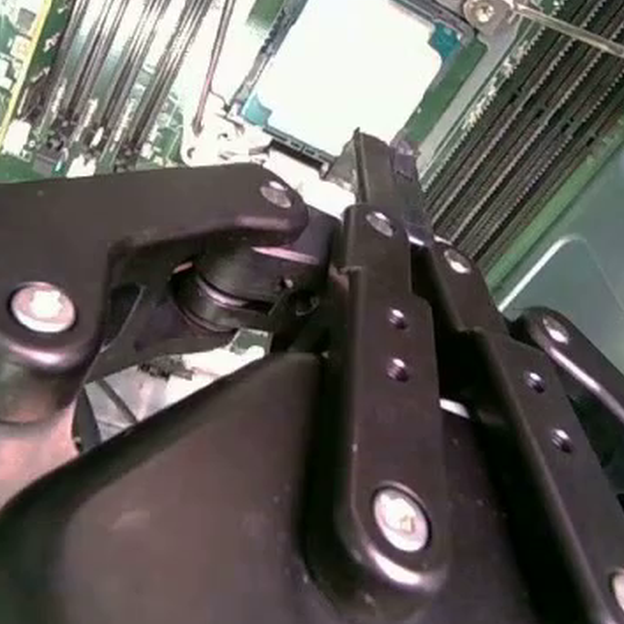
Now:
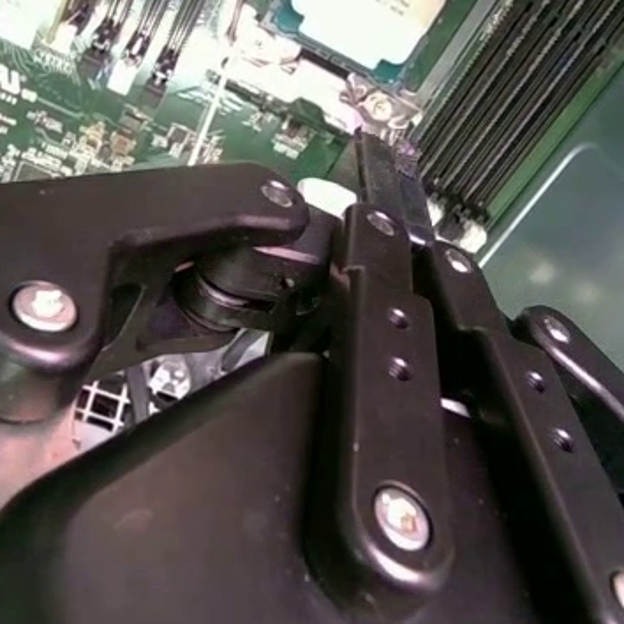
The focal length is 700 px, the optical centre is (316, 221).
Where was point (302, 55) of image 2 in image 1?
[272, 146]
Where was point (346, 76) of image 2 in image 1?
[319, 166]
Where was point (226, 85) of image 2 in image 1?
hidden
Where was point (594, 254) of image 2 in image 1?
hidden
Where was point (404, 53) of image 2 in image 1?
hidden
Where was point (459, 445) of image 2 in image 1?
on the gripper
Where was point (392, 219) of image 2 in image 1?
on the gripper
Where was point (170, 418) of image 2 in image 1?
on the gripper
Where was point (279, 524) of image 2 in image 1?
on the gripper
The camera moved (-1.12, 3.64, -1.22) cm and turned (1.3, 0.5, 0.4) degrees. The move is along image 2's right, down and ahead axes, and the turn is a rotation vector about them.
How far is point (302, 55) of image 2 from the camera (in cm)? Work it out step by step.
In image 1: (272, 146)
Lens distortion: small
Corrected for the turn = (272, 146) rotated by (-1.3, -0.5, -0.4) degrees = (265, 162)
Parallax in y = 162 - 55 = 107 px
Pixels from centre = 162 - 221 = -59 px
Depth = (focal length * move down - pixels from centre * move ahead) / parallax = (700 * 3.64 - (-59) * (-1.22)) / 107 = (2548 - 71.98) / 107 = 2476.02 / 107 = 23.1 cm
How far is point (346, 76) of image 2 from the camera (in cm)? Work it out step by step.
In image 1: (319, 166)
Lens distortion: small
Corrected for the turn = (319, 166) rotated by (-1.3, -0.5, -0.4) degrees = (313, 182)
Parallax in y = 182 - 76 = 106 px
Pixels from centre = 182 - 221 = -39 px
Depth = (focal length * move down - pixels from centre * move ahead) / parallax = (700 * 3.64 - (-39) * (-1.22)) / 106 = (2548 - 47.58) / 106 = 2500.42 / 106 = 23.6 cm
